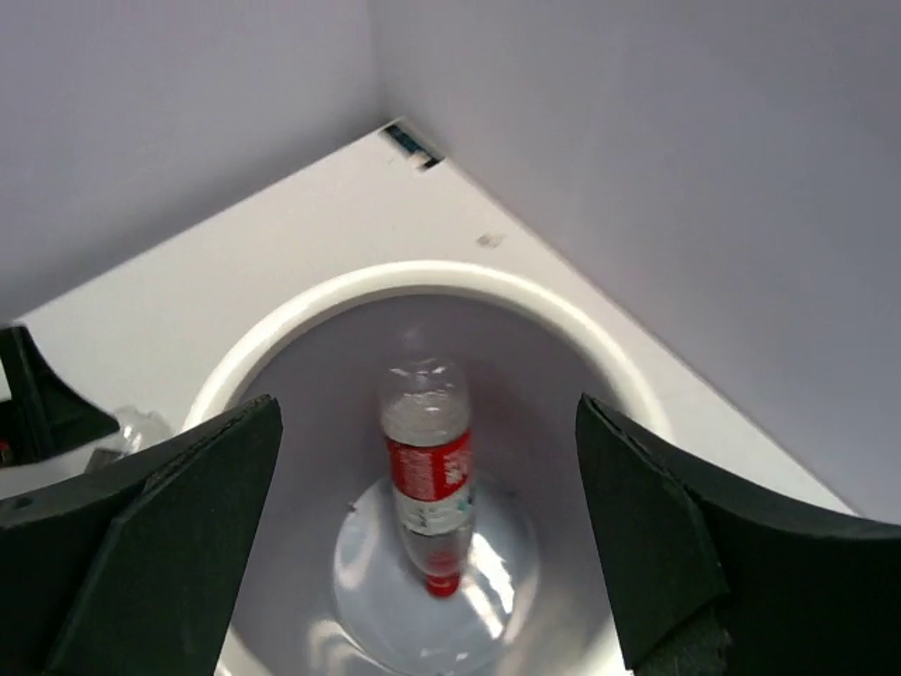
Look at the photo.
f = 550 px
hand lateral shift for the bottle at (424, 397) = Left: 12 millimeters.
